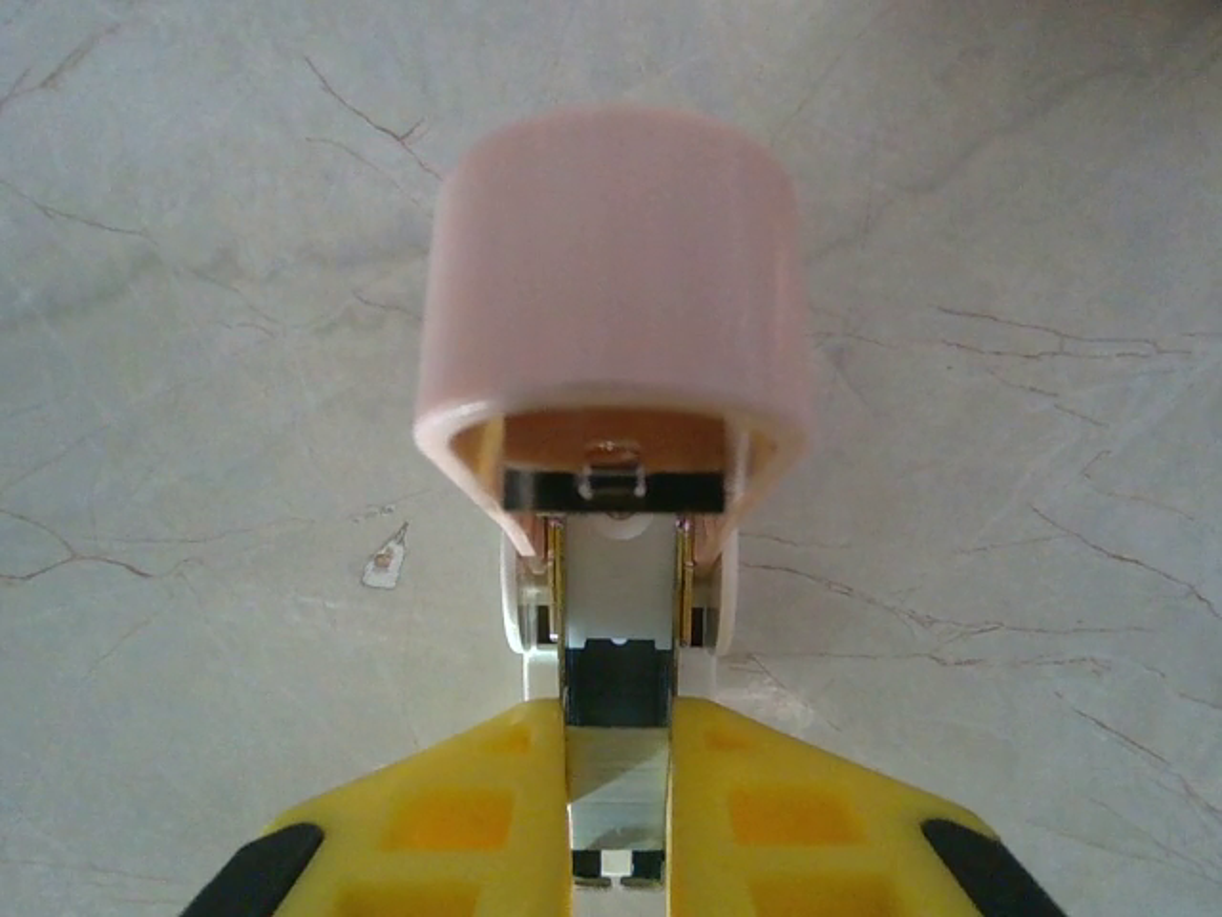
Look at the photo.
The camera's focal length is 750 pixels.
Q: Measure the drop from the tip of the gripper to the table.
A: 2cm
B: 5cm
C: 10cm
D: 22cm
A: A
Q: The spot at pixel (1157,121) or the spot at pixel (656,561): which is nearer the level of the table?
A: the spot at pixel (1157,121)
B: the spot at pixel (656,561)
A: A
